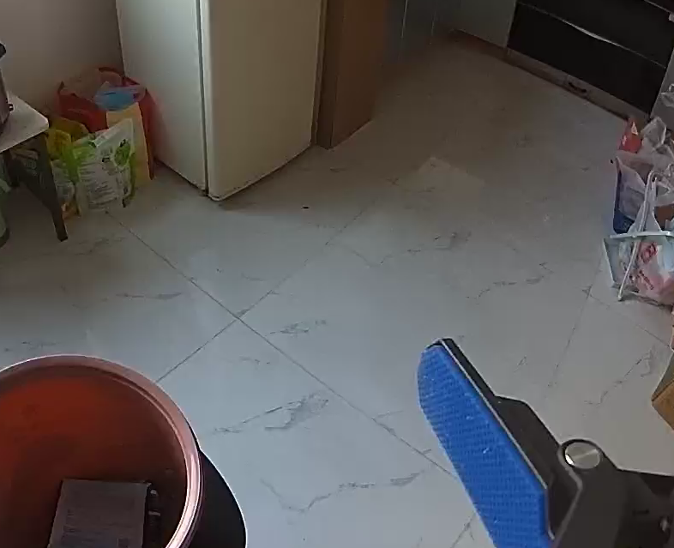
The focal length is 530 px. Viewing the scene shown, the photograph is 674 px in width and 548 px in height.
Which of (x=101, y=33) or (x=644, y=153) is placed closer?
(x=101, y=33)

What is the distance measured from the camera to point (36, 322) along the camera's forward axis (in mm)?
1271

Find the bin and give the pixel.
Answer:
(51, 423)

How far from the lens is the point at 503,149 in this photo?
2.127 meters

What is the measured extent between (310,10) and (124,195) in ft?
2.799

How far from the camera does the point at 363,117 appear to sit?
6.727 feet

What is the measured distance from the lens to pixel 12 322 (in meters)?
1.252

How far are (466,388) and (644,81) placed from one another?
293.0 centimetres

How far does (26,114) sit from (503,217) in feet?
5.195

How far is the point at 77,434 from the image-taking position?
527mm

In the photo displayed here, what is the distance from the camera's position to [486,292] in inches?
62.47

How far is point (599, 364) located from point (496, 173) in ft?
2.883

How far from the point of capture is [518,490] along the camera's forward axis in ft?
0.270

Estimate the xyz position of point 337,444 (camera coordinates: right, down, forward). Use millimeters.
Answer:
(16, 399, 1201)

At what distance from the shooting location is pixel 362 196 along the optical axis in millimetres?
1809

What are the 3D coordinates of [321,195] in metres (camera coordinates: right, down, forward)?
(-0.052, -0.265, 1.780)

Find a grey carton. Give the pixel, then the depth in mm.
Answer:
(99, 526), 540 mm

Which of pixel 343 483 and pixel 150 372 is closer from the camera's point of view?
pixel 343 483

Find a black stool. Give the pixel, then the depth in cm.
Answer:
(219, 526), 62.5 cm

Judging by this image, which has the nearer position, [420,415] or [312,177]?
[420,415]
